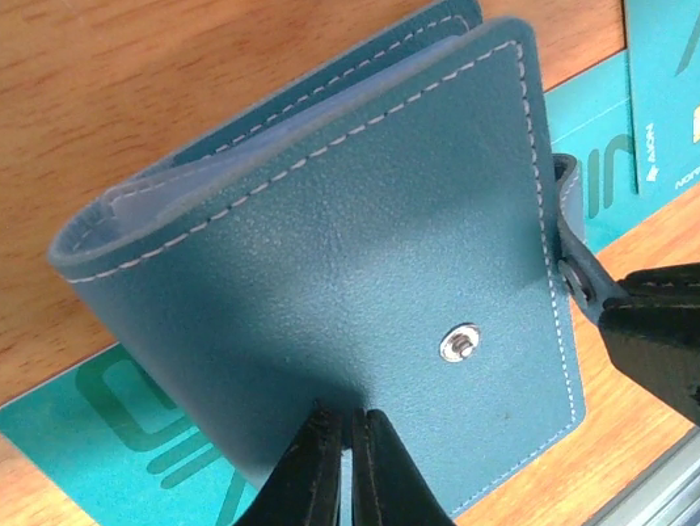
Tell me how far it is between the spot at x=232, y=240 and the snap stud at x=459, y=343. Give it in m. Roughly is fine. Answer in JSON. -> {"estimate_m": 0.05}
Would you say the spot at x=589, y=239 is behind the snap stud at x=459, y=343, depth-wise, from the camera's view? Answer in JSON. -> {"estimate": true}
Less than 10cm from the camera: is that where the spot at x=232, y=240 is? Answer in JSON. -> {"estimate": true}
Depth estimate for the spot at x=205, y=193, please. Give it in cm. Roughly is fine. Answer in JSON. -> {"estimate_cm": 6}
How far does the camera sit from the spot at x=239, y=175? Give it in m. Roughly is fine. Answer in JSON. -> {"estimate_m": 0.06}
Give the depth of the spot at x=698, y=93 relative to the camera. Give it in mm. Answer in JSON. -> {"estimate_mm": 137}
